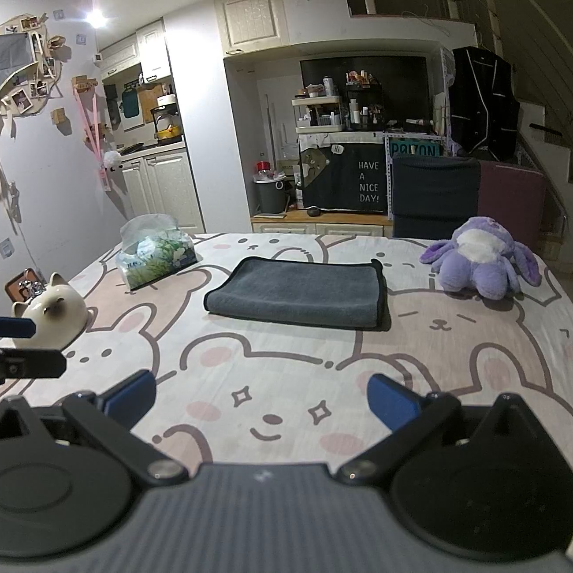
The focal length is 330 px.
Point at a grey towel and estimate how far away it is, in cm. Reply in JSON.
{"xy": [263, 289], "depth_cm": 59.7}
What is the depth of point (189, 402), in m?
0.411
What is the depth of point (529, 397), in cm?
30.7
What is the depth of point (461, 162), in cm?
105.0
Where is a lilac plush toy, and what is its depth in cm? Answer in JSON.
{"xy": [477, 255], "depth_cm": 48.5}
